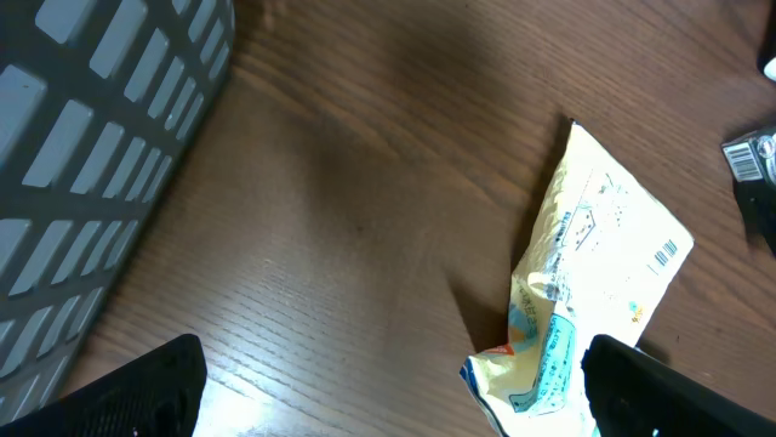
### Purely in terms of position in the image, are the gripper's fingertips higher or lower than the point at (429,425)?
The gripper's fingertips are higher in the image.

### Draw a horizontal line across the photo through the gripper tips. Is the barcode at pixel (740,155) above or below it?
In the photo, the barcode at pixel (740,155) is above the gripper tips.

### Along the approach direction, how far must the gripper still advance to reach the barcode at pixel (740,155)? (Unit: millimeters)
About 234 mm, forward only.

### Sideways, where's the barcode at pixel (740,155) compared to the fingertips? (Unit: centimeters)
28.1 cm right, approximately.

